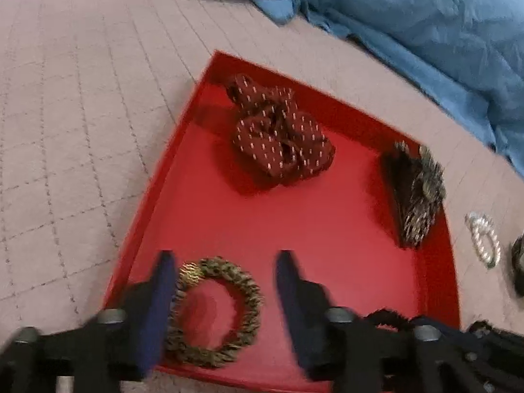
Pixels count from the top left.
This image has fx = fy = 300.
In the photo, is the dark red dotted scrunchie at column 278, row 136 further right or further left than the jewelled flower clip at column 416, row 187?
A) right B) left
B
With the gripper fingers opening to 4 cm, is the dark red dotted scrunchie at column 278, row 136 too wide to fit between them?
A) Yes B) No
A
